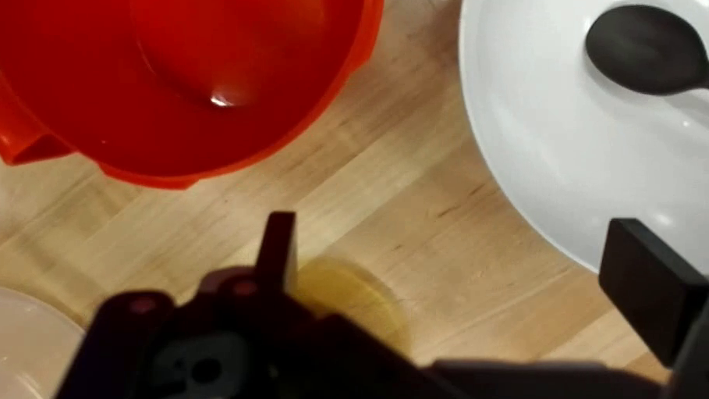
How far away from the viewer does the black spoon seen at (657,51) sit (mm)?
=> ~233 mm.
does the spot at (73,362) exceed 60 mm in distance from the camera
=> Yes.
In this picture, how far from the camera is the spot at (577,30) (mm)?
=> ~244 mm.
